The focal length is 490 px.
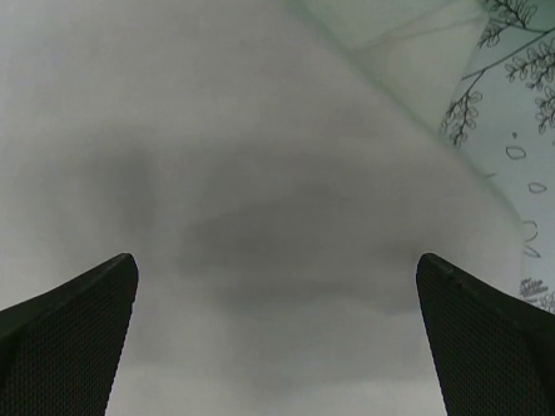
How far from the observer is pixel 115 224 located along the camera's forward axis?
0.17 meters

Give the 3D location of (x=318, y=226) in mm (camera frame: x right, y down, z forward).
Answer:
(14, 6, 169)

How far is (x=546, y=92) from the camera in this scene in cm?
15.4

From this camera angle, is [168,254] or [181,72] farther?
[168,254]

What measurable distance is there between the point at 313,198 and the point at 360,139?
0.03 meters

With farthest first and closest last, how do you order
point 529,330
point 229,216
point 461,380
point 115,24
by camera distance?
point 229,216 → point 115,24 → point 461,380 → point 529,330

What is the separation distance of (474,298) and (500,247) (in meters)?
0.07

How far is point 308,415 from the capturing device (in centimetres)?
19.6

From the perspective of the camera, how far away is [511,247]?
17.2cm

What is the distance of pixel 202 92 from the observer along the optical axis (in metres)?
0.15

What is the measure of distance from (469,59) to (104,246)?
13.4cm

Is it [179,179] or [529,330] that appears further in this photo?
[179,179]

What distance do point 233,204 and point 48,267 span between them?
7.0 cm

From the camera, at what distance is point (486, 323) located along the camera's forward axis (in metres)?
0.10

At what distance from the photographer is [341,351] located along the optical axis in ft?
0.61

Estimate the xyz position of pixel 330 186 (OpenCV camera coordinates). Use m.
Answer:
(0.017, -0.007, 0.164)

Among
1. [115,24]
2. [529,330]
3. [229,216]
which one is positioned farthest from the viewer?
[229,216]

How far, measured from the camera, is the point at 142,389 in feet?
0.63

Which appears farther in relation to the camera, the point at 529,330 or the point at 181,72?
the point at 181,72

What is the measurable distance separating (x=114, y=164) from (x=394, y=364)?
0.411ft

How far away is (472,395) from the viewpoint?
0.348ft

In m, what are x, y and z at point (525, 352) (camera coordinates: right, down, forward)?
(0.042, 0.025, 0.083)

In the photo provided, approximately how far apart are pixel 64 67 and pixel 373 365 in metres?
0.15
